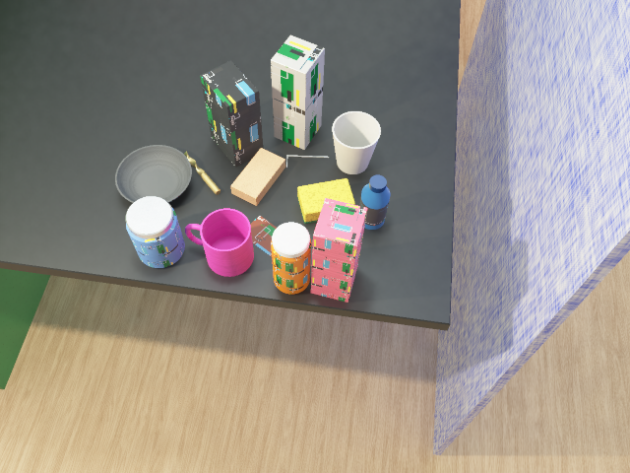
* **estimated depth of the mug at [224, 236]:** 45.6 inches
* **the box at [337, 248] depth:** 37.5 inches
* **more remote of the bottle at [375, 201] and the surface at [118, 375]:** the surface at [118, 375]
* **the surface at [172, 180] depth value:** 48.1 inches
